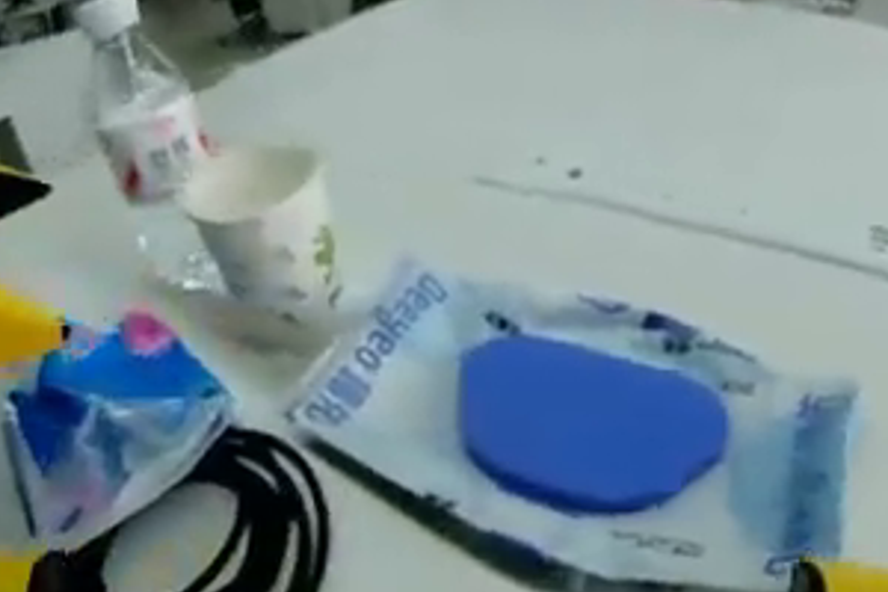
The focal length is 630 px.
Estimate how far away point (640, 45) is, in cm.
58.4
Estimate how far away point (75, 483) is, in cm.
19.5
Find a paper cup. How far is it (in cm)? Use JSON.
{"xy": [276, 279], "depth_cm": 27.4}
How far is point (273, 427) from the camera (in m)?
0.263
